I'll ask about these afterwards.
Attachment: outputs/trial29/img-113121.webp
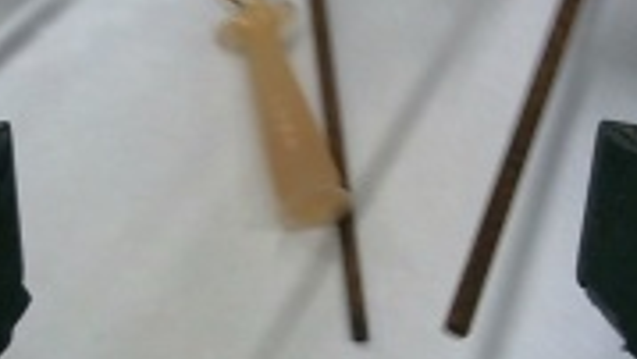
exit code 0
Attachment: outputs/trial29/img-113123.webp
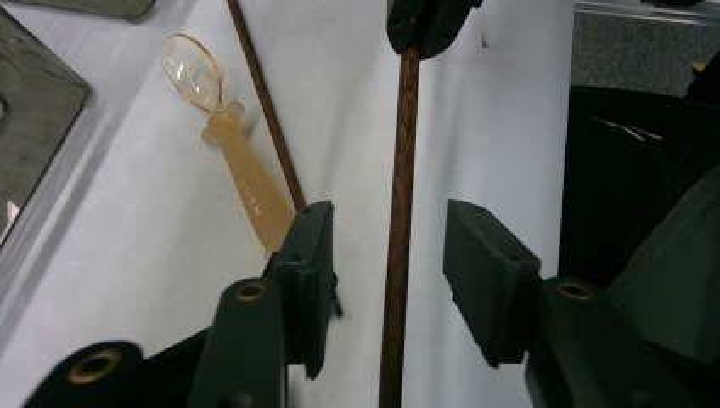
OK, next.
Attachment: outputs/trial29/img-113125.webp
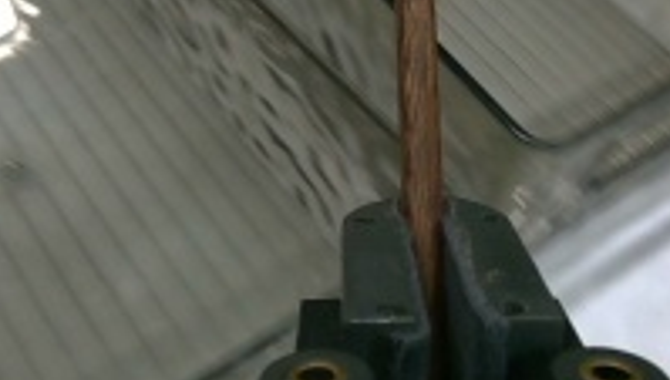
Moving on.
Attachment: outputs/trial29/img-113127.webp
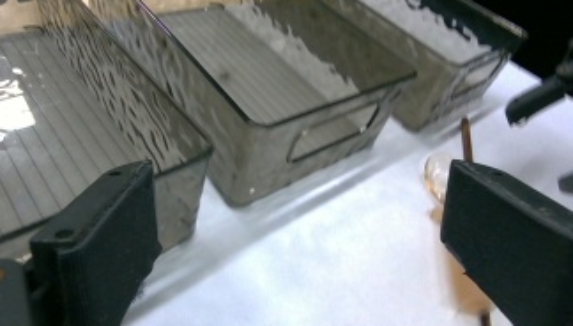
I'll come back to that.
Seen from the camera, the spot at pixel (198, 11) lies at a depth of 418mm.
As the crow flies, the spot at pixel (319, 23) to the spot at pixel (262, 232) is 196mm.
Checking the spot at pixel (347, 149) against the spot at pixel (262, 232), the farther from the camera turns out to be the spot at pixel (347, 149).
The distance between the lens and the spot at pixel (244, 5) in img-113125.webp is 217mm.
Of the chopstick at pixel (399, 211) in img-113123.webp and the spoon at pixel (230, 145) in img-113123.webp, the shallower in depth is the chopstick.
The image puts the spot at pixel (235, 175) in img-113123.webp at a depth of 176mm.
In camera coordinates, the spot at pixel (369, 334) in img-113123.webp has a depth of 154mm.
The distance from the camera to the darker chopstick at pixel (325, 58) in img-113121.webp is 259mm.
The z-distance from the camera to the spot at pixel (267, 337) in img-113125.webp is 227mm.
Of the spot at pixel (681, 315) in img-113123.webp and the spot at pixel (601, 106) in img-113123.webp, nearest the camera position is the spot at pixel (681, 315) in img-113123.webp.
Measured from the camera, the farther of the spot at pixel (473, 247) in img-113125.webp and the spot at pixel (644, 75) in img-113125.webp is the spot at pixel (644, 75) in img-113125.webp.
